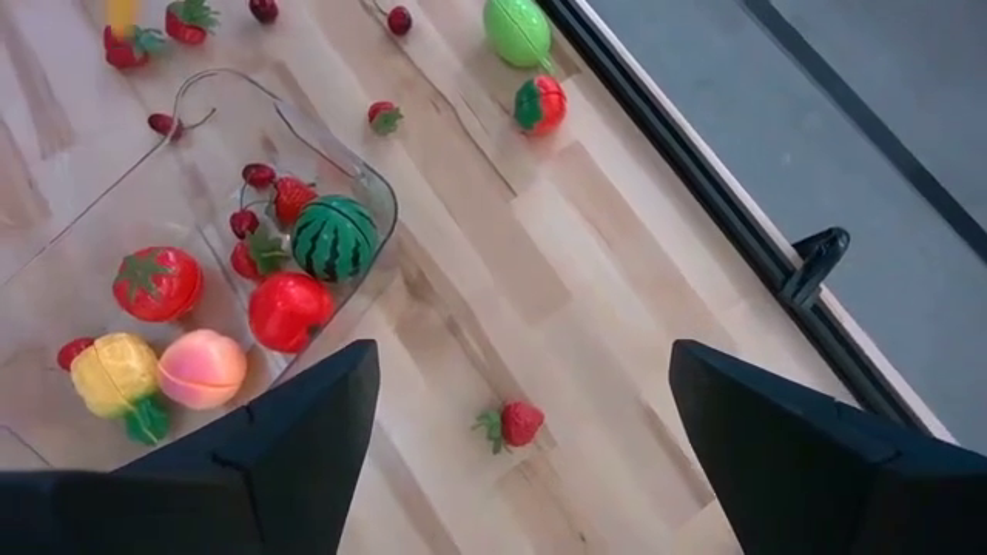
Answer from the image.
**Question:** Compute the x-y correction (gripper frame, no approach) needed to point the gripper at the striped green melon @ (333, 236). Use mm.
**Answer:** Left: 118 mm; down: 40 mm

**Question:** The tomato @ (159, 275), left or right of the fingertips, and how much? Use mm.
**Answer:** Left: 235 mm

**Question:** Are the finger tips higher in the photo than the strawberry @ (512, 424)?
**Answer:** Yes

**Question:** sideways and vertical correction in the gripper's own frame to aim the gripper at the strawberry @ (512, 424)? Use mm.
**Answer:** Right: 4 mm; down: 166 mm

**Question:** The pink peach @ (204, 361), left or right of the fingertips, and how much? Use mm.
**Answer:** Left: 202 mm

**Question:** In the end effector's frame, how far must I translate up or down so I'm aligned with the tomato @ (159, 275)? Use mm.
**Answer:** Down: 63 mm

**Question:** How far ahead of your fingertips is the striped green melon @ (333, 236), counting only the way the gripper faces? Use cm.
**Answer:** 23.4 cm

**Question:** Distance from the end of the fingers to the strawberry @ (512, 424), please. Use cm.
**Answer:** 25.8 cm

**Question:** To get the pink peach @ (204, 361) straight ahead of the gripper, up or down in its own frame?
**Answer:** Down

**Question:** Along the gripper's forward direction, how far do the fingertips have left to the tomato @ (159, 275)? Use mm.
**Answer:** 220 mm

